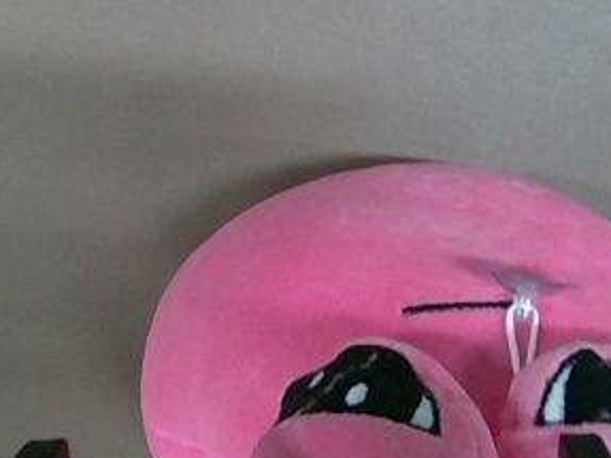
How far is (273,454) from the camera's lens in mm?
177

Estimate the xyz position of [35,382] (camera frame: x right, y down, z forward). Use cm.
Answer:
(-11.3, 6.4, 36.4)

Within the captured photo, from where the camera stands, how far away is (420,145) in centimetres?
33.3

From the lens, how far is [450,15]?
1.053 ft

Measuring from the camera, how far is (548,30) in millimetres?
320

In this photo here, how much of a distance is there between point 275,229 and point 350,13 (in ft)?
0.361

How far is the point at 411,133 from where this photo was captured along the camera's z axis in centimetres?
33.2

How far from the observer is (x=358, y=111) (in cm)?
33.2

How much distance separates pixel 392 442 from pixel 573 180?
20.0 cm

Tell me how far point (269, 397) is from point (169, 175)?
14.5cm

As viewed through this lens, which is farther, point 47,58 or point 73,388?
point 73,388

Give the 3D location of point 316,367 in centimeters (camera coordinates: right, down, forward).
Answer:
(0.3, 3.5, 21.5)

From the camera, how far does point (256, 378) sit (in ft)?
0.740

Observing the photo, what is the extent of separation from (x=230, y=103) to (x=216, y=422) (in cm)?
14.4

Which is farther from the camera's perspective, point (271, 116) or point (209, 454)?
point (271, 116)

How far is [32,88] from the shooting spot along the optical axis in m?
0.337

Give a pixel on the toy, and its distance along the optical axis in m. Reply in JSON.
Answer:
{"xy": [388, 277], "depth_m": 0.227}

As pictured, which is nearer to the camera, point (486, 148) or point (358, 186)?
point (358, 186)
